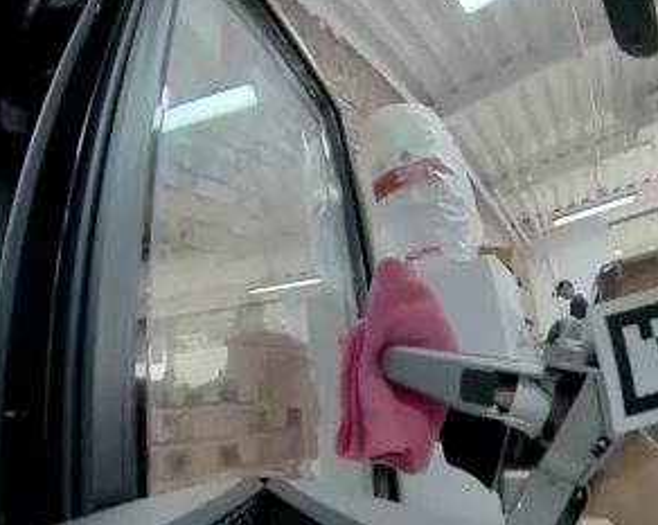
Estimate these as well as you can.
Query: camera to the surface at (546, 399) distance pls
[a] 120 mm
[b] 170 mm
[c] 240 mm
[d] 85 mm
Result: b
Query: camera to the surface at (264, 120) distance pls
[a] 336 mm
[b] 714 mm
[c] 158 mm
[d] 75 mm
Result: a
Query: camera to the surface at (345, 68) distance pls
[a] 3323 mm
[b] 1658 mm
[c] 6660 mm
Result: b
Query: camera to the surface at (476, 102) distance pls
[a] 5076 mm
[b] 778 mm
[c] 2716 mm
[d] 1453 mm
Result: c
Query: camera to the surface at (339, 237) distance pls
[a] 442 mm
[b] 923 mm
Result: a
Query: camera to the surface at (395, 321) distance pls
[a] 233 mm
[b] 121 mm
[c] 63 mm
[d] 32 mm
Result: a
